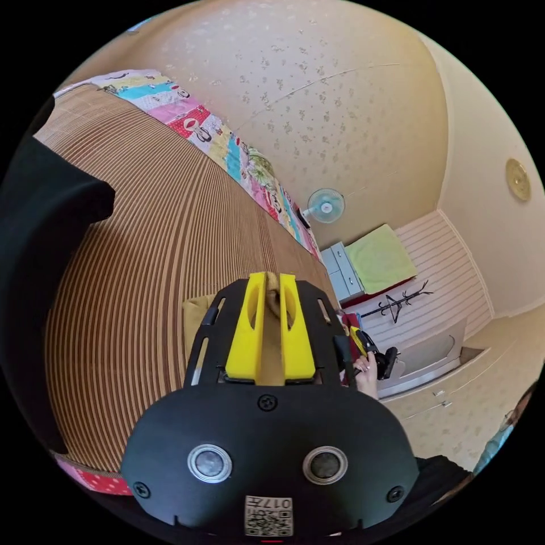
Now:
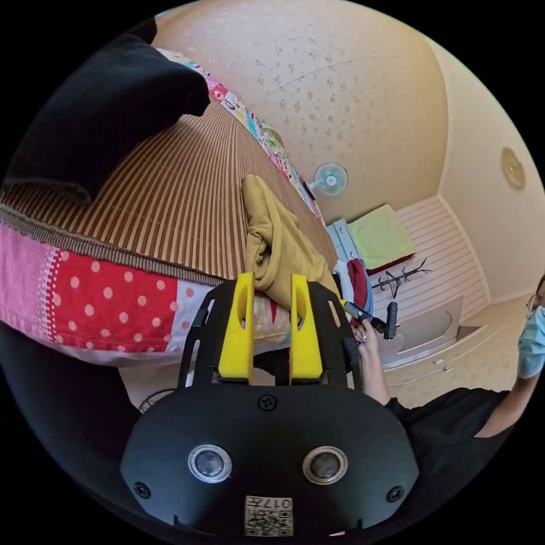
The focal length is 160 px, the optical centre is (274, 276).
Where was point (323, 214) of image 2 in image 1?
[319, 241]
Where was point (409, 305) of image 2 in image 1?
[410, 328]
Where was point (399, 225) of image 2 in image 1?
[399, 246]
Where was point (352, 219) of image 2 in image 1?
[350, 242]
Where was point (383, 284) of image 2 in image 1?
[383, 308]
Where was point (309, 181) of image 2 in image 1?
[303, 208]
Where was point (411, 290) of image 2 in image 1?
[413, 312]
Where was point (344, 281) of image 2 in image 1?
hidden
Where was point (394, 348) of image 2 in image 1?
[396, 374]
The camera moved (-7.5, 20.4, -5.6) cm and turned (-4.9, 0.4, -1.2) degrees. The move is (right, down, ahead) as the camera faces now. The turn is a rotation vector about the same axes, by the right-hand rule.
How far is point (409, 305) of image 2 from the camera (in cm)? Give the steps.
Same point in image 1: (410, 328)
Lens distortion: too large to triangulate
Depth by eye ≈ 179.6 cm
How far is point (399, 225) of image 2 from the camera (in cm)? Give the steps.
Same point in image 1: (399, 246)
Lens distortion: too large to triangulate
Depth by eye ≈ 183.2 cm
